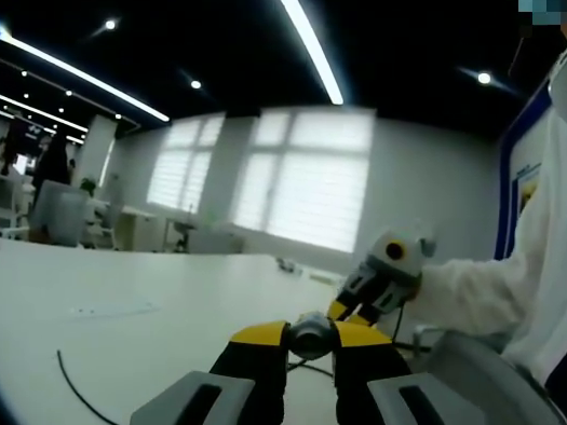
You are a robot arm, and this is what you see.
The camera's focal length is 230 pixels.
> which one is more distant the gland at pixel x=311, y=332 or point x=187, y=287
point x=187, y=287
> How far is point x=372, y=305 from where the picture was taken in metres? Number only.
0.237
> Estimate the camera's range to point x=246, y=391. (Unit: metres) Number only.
0.058
